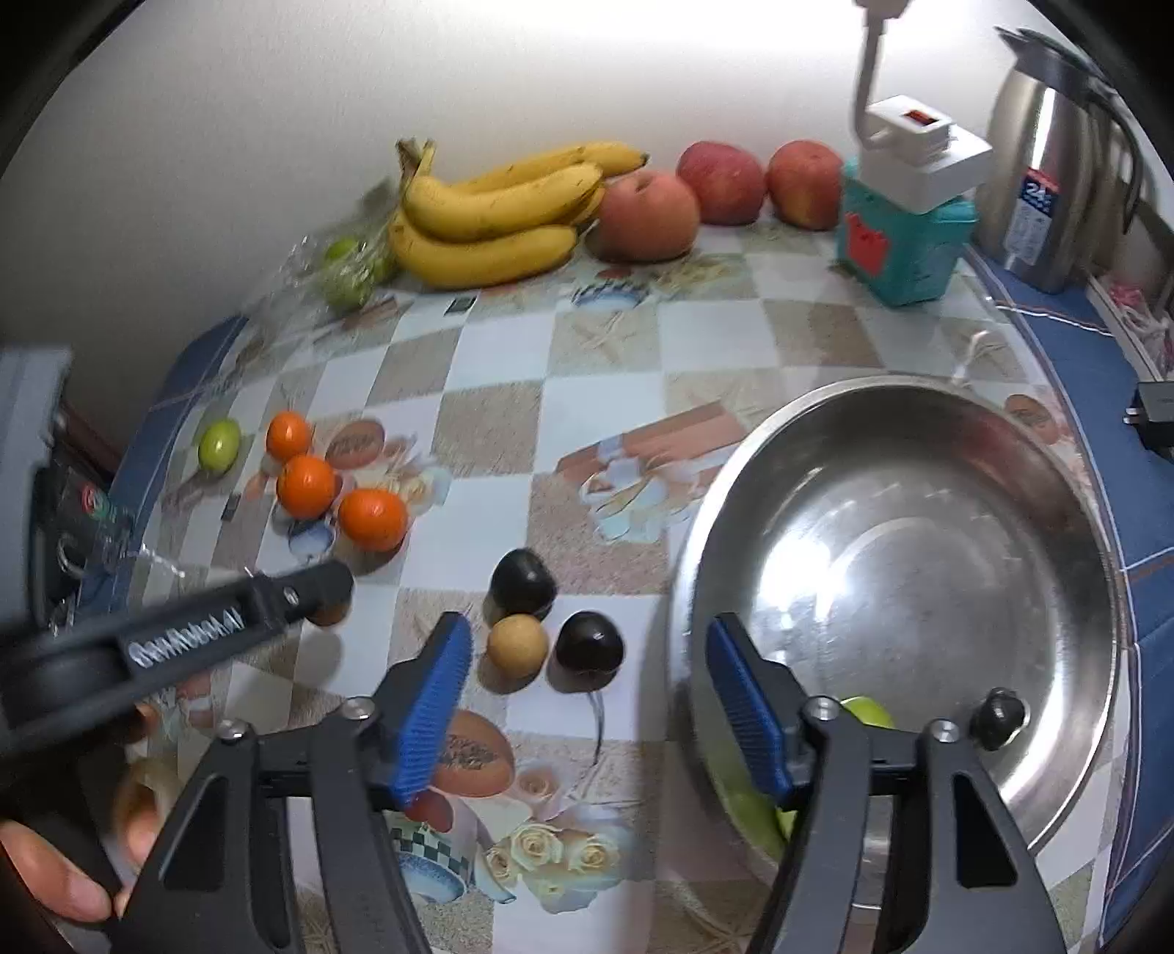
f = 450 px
Of the two, the green fruit @ (221, 439) and the steel bowl, which is closest to the camera? Use a full sentence. Of the two, the green fruit @ (221, 439) and the steel bowl, the one nearest the camera is the steel bowl.
Planning a pinch grasp on the dark fruit @ (523, 584): how wide is it? Use a full sentence. For the dark fruit @ (523, 584), the width is 28 mm.
Along the viewing direction, how far away is the dark fruit @ (523, 584)? Use a full sentence. As far as I can tell, the dark fruit @ (523, 584) is 178 mm from the camera.
